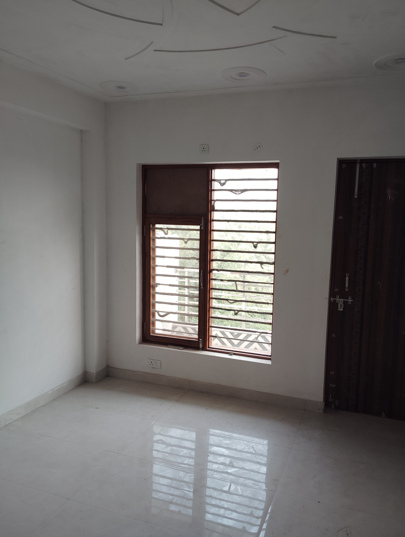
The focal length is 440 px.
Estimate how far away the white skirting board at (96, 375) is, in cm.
485.6
